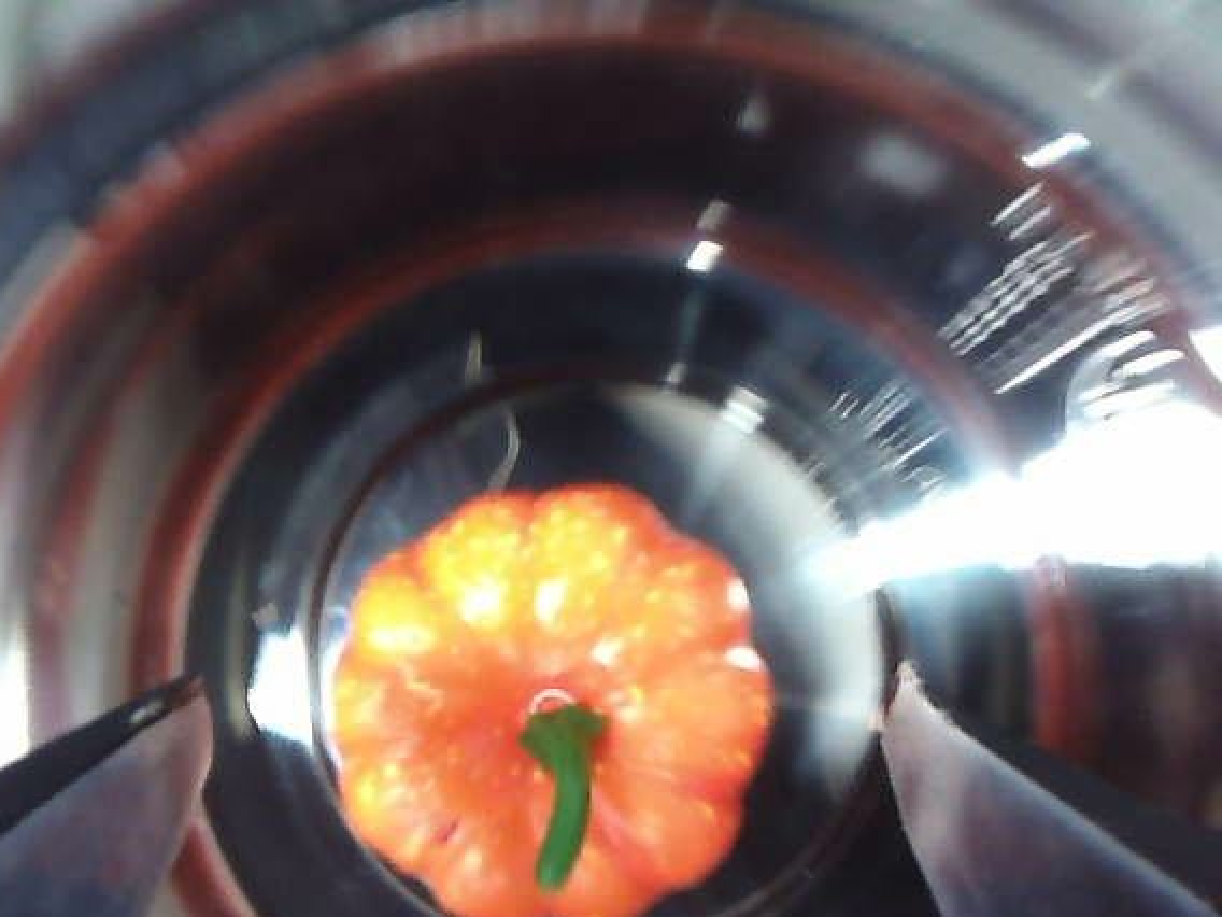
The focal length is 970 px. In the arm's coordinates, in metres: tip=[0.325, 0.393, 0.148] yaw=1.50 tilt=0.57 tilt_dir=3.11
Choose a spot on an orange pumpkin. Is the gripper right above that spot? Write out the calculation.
Orange pumpkin: pixel (549, 629)
Going straight down, the gripper lands at: (551, 702)
Gap right in the image ≈ -0.001 m
Gap up in the image ≈ 0.012 m
Image right, in the arm's axes = (cos(yaw), sin(yaw)) = (cos(1.50), sin(1.50)) = (0.071, 0.997)
Image up, in the arm's axes = (-sin(yaw), cos(yaw)) = (-0.997, 0.071)
Move = gap right * image right + gap up * image up = -0.001 * (0.071, 0.997) + 0.012 * (-0.997, 0.071) = (-0.012, 0.000) m
New position = tip + move = (0.325, 0.393) + (-0.012, 0.000) = (0.313, 0.393) m
Length of the move = sqrt((-0.012)^2 + 0.000^2) = 0.012 m
Lined up (within 0.02 m)? 0.012 < 0.02, so yes
